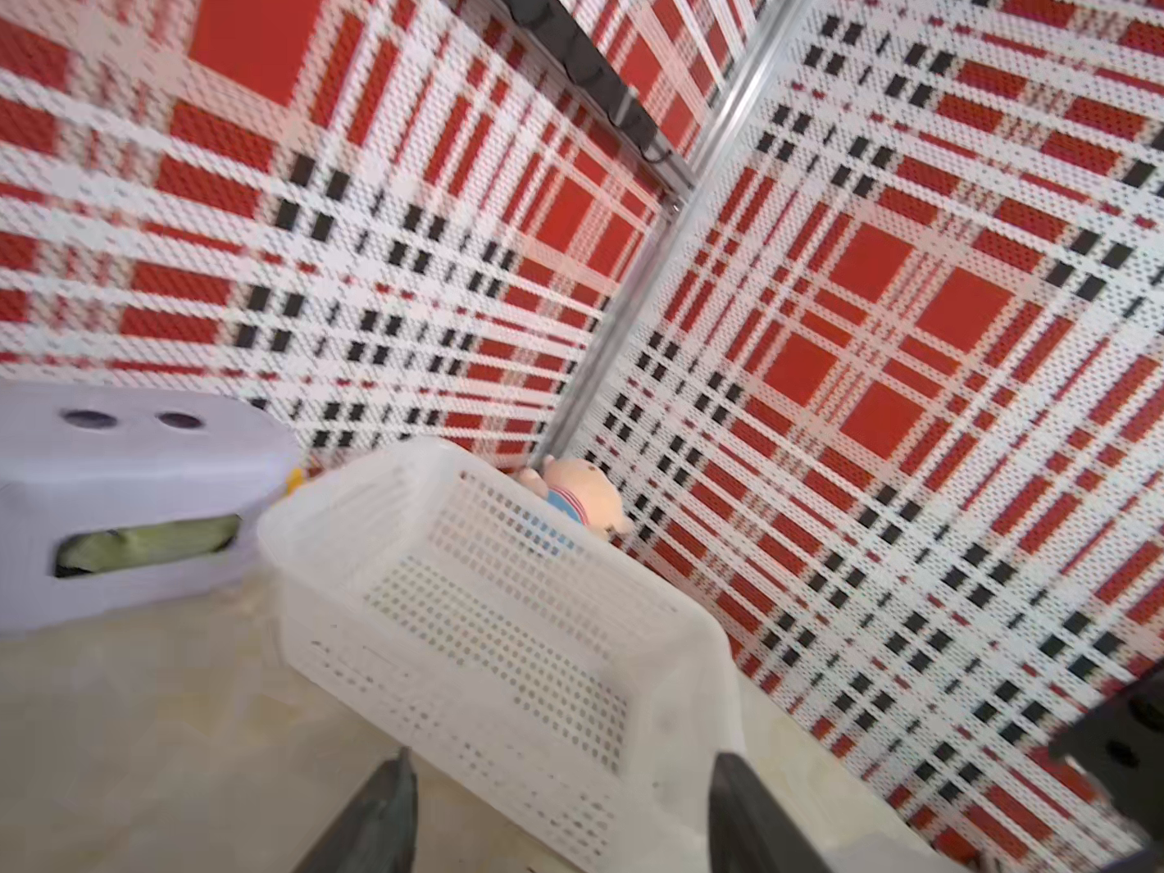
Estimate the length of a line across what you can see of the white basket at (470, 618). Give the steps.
True size ≈ 24.5 cm
Opposite edges: (425, 757), (585, 529)
Size in the image = √((585 - 425)² + (757 - 529)²) = 279 px
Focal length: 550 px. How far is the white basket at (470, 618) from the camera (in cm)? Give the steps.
Depth = focal length × true size / size in the image = 550 × 24.5 / 279 = 48.3 cm
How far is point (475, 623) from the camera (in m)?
0.52
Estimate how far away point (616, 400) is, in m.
0.87
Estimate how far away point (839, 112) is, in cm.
69.0
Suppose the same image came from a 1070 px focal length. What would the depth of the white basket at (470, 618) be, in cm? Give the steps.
Depth = focal length × true size / size in the image = 1070 × 24.5 / 279 = 94.0 cm
